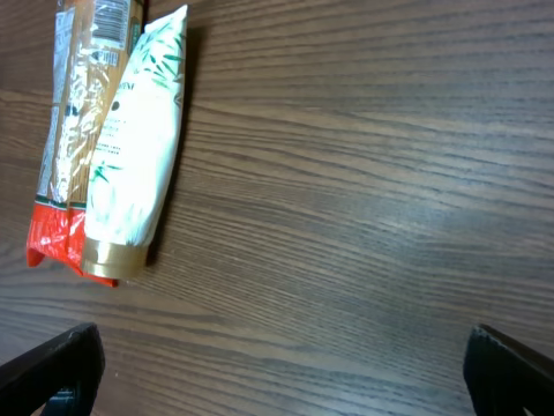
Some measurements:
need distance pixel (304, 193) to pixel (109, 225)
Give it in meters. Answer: 0.147 meters
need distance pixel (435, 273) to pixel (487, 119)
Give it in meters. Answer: 0.097 meters
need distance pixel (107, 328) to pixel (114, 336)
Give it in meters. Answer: 0.010 meters
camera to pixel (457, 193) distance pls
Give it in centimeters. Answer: 22.5 centimeters
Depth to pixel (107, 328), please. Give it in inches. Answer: 13.2 inches
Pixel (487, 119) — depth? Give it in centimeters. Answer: 22.0 centimeters
